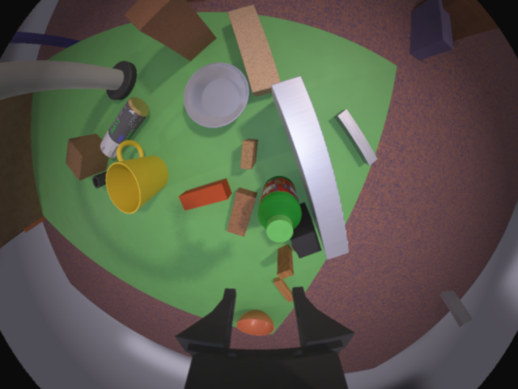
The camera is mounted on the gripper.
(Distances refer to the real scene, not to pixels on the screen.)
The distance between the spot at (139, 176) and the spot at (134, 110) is 0.12 m.
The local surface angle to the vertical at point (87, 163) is 0°.
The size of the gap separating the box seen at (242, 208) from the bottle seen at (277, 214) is 0.01 m.
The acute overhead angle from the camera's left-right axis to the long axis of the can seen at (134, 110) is 35°.
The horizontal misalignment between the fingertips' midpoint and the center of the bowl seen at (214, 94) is 0.19 m.
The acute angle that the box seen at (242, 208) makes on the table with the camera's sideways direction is 74°.
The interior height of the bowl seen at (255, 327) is 0.05 m.
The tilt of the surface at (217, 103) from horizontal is 0°.
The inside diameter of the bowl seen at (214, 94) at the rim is 0.10 m.
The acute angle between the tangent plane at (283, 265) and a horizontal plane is 90°.
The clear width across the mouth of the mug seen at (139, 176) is 0.09 m.
